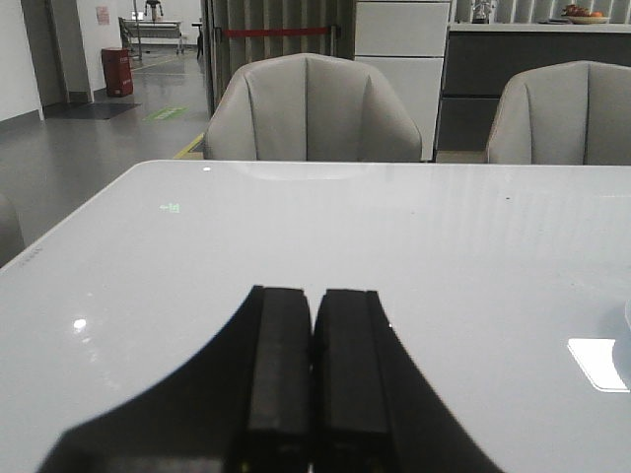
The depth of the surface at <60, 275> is 514 millimetres.
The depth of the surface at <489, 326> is 433 millimetres.
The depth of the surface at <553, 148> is 1054 millimetres.
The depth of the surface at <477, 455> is 67 millimetres.
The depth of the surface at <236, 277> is 510 millimetres.
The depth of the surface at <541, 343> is 411 millimetres.
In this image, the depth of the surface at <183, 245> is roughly 581 millimetres.
